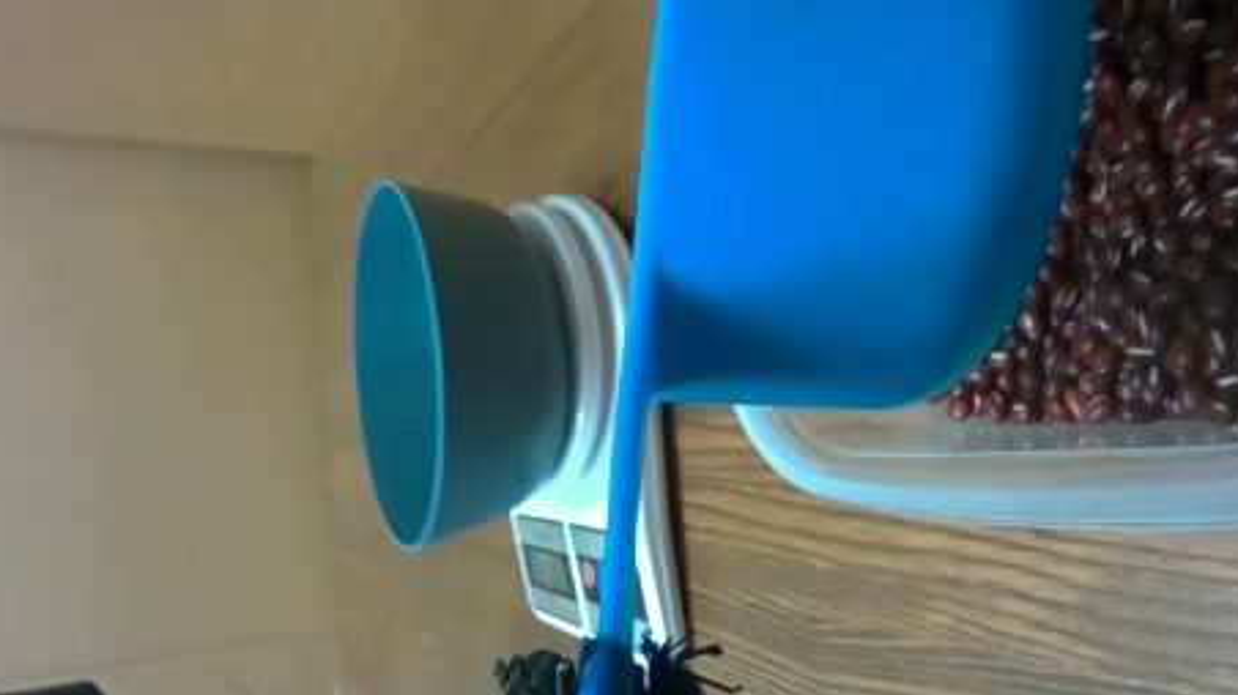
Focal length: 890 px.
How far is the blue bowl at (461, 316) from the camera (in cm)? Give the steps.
Physical size: about 13.8 cm
Edge pixels: (454, 194), (470, 525)
Size in the image = sqrt((470 - 454)^2 + (525 - 194)^2) = 331 px
Depth = focal length * physical size / size in the image = 890 * 13.8 / 331 = 37.1 cm
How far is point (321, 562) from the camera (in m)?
1.168
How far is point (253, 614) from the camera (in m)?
1.123
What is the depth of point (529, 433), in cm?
36.4
